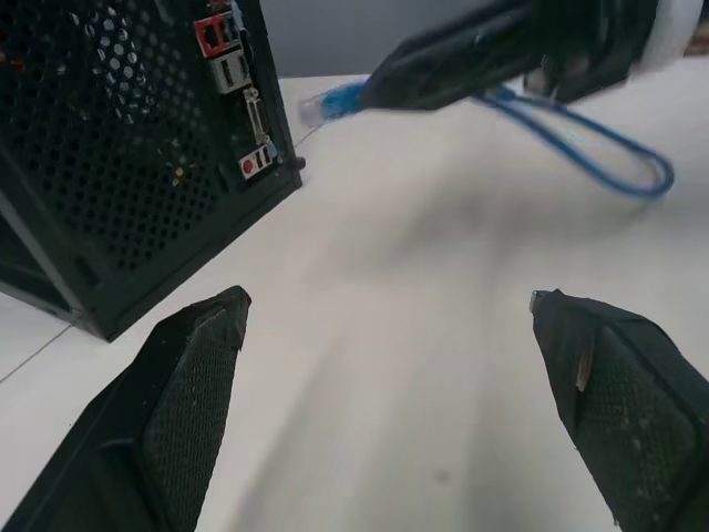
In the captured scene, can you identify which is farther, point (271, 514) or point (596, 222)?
point (596, 222)

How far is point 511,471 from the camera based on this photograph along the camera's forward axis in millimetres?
146

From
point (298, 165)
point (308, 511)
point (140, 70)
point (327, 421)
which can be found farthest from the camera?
point (298, 165)

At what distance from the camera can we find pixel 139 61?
0.710 ft

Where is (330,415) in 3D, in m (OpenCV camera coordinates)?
(-0.010, 0.059, 0.176)

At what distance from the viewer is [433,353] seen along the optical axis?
0.193 metres

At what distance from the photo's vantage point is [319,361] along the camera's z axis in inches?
7.83

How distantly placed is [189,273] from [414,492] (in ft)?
0.614

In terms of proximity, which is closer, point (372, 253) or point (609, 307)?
point (609, 307)

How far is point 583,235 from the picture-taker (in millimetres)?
241

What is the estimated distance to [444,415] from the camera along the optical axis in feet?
0.554

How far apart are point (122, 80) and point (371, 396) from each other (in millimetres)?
191

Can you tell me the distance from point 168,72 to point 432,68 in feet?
0.493

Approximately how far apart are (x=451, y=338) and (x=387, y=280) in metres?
0.053

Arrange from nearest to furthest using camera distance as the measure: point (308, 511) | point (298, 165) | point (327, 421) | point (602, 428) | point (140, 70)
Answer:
point (602, 428), point (308, 511), point (327, 421), point (140, 70), point (298, 165)

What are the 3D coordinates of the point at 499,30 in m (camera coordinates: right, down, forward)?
(0.050, -0.083, 0.150)

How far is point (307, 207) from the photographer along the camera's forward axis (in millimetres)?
319

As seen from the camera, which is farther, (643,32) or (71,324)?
(71,324)

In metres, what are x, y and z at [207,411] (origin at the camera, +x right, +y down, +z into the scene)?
(-0.027, 0.026, 0.079)

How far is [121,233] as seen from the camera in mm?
225

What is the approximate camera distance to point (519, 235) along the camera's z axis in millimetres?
250

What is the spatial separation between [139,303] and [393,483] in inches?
6.69

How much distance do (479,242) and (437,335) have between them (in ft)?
0.249
